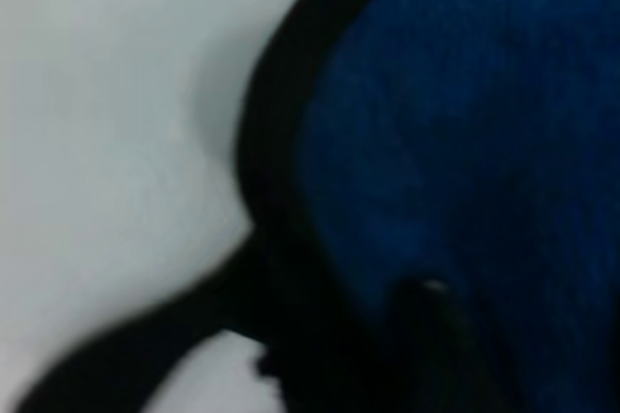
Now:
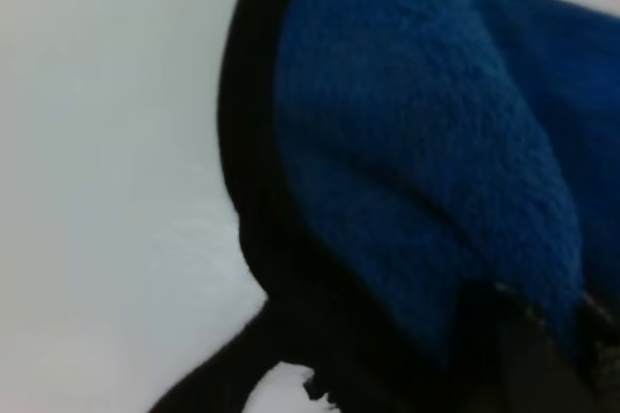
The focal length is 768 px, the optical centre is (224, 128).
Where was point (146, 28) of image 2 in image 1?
out of view
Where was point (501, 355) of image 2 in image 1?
on the gripper
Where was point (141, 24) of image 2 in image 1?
out of view
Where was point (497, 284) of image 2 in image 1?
on the gripper
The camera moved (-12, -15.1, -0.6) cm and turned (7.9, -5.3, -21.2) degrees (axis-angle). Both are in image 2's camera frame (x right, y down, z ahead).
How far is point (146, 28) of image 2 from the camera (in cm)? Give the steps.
In image 1: out of view, so can't triangulate
Estimated depth: about 16.0 cm
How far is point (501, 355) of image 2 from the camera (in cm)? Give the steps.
In image 1: it moves with the camera, so can't triangulate
Estimated depth: about 10.0 cm
